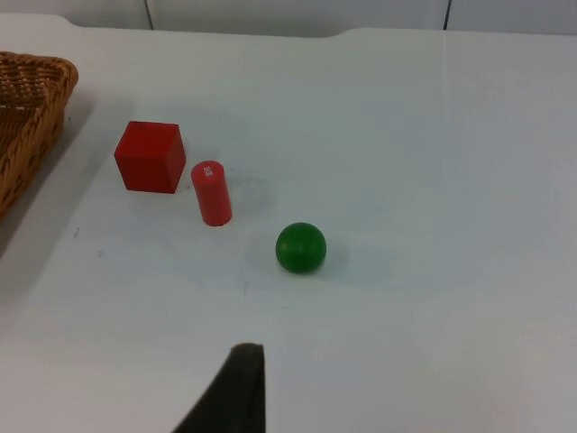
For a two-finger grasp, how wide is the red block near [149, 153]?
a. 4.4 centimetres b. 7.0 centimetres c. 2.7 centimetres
b.
